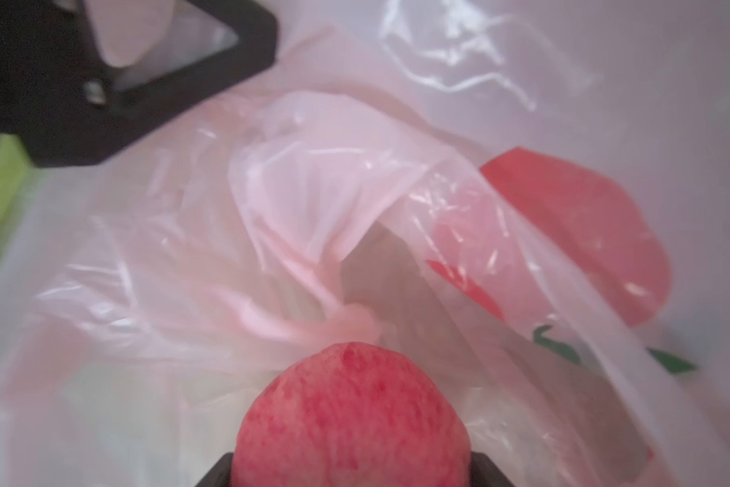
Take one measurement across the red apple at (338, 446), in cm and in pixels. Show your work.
Actual span ~ 6.4 cm
Edge pixels: (236, 446), (470, 446)
Span in the image = 470 - 236 = 234 px
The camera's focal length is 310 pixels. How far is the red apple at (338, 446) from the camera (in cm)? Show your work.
Depth = focal length * actual span / span in the image = 310 * 6.4 / 234 = 8.5 cm
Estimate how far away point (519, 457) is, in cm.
14.5
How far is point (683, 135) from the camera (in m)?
0.124
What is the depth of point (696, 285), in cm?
12.2
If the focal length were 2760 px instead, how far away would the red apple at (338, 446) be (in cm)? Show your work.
Depth = focal length * actual span / span in the image = 2760 * 6.4 / 234 = 75.5 cm
